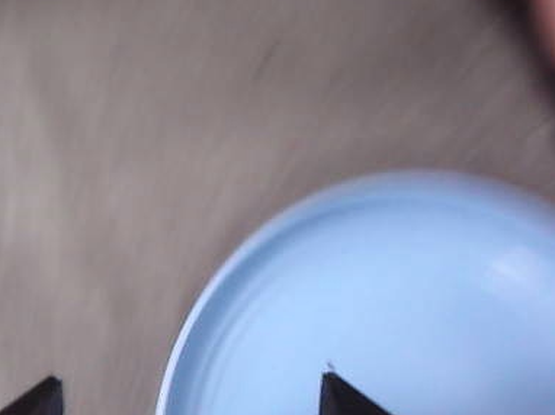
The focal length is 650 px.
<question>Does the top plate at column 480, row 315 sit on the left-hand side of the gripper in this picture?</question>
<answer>Nope</answer>
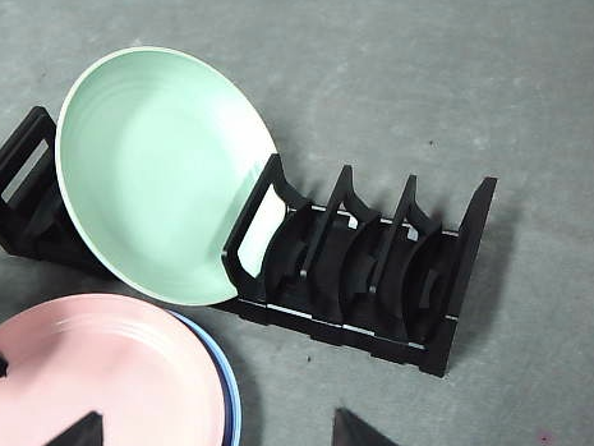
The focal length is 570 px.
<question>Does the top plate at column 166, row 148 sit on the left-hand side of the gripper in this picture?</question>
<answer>Yep</answer>
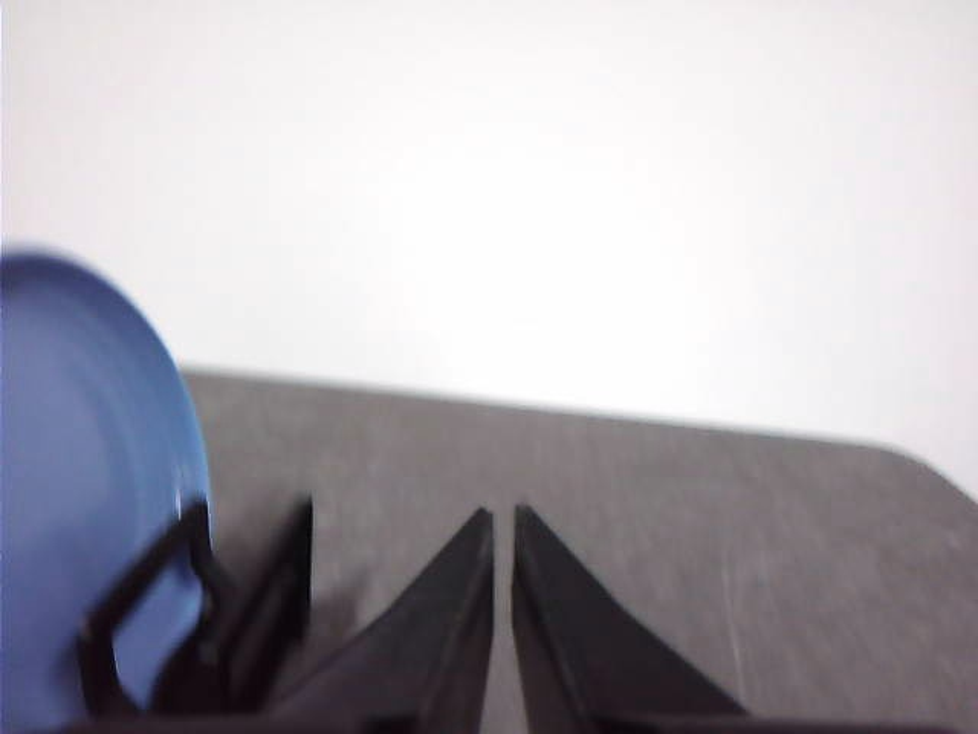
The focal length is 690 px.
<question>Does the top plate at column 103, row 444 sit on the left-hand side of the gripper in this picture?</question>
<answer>Yep</answer>
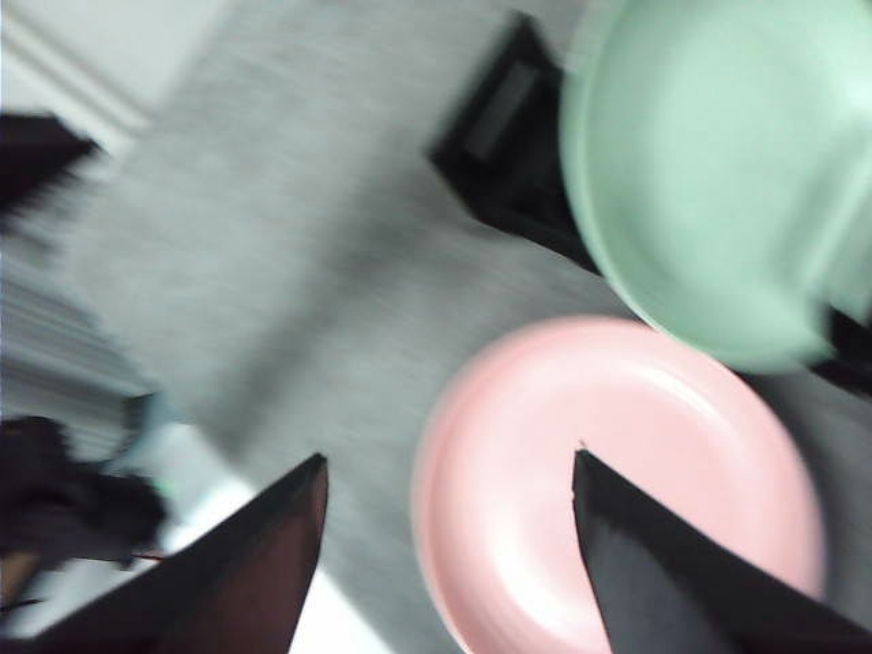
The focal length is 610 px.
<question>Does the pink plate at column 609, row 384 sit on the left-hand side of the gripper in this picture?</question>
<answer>Nope</answer>
